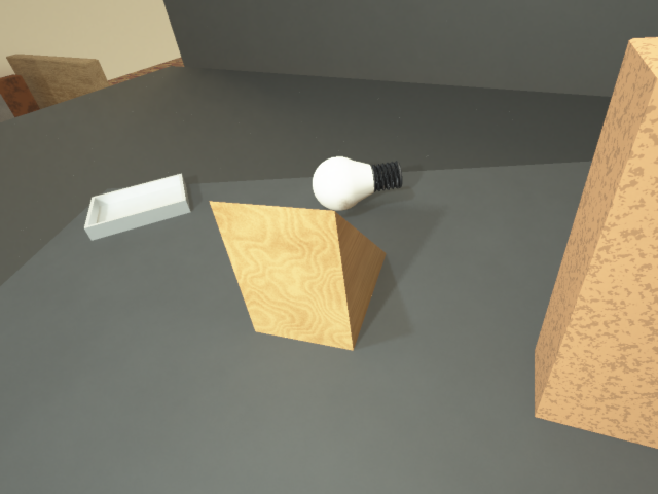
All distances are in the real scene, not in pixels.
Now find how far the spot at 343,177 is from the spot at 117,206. 256 millimetres
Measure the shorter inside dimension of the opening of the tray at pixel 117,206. 61 millimetres
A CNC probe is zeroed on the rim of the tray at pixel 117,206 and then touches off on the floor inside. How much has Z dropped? 11 millimetres
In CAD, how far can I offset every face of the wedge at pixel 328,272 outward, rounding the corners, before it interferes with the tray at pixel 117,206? 143 millimetres
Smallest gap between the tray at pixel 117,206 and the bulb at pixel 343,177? 131 millimetres
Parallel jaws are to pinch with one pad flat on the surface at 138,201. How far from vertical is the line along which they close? 2 degrees
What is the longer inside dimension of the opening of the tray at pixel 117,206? 89 millimetres
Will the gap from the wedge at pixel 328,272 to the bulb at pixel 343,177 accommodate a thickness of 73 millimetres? no
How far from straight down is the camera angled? 53 degrees
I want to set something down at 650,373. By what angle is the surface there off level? 90 degrees
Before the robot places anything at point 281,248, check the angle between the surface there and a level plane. 90 degrees
